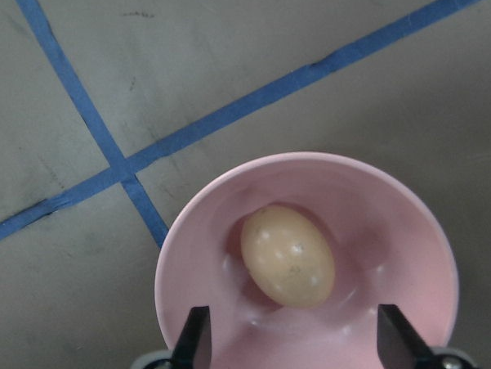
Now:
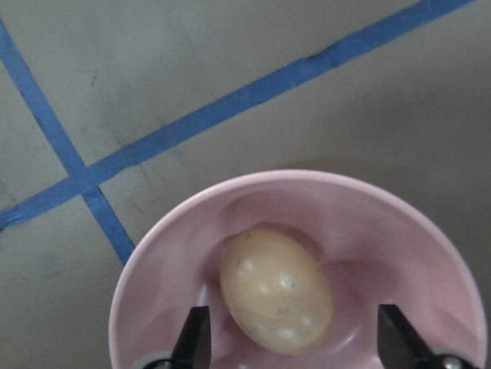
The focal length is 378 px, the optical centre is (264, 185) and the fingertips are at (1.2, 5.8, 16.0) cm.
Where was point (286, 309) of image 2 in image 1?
[297, 267]
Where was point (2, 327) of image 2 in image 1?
[49, 298]
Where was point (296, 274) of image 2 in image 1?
[304, 240]
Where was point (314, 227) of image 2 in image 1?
[319, 203]
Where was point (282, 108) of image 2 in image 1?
[290, 106]
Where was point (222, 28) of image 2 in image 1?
[240, 41]
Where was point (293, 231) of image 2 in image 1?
[302, 208]
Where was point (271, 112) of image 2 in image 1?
[281, 110]
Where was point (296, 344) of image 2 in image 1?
[306, 298]
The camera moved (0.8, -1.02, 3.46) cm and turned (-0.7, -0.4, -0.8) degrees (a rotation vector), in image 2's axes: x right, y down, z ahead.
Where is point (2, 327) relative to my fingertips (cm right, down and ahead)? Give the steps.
Match in image 1: (49, 298)
Lens distortion: small
Corrected for the turn = (49, 298) rotated by (0.7, 0.4, 0.8) degrees = (52, 290)
Parallax in x = 52 − 2 = 50 px
Pixels from centre = 52 − 264 = -212 px
Depth = (focal length × move right − pixels from centre × move ahead) ÷ parallax = (378 × 0.8 − (-212) × 3.46) ÷ 50 = (302.4 − (-733.52)) ÷ 50 = 1035.92 ÷ 50 = 20.7 cm
Right of the camera = (x − centre x) × depth ÷ focal length = (2 − 264) × 20.7 ÷ 378 = -14.3 cm
Down from the camera = (y − centre y) × depth ÷ focal length = (327 − 185) × 20.7 ÷ 378 = 7.8 cm
From the fingertips = (right, down, depth) − fingertips = (-14.3, 7.8, 20.7) − (1.2, 5.8, 16.0) = (-15.5, 2.0, 4.7) cm
If I closed now, would that point be between the fingertips? no
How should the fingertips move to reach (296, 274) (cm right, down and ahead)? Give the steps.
Match in image 1: (304, 240)
Lens distortion: small
Corrected for the turn = (304, 240) rotated by (0.7, 0.4, 0.8) degrees = (306, 236)
Parallax in y = 236 − 274 = -38 px
Pixels from centre = 236 − 185 = 51 px
Depth = (focal length × move down − pixels from centre × move ahead) ÷ parallax = (378 × (-1.02) − 51 × 3.46) ÷ (-38) = (-385.56 − 176.46) ÷ (-38) = -562.02 ÷ (-38) = 14.8 cm
Right of the camera = (x − centre x) × depth ÷ focal length = (296 − 264) × 14.8 ÷ 378 = 1.3 cm
Down from the camera = (y − centre y) × depth ÷ focal length = (274 − 185) × 14.8 ÷ 378 = 3.5 cm
From the fingertips = (right, down, depth) − fingertips = (1.3, 3.5, 14.8) − (1.2, 5.8, 16.0) = (0.1, -2.3, -1.2) cm
If I closed now, would that point be between the fingertips? no
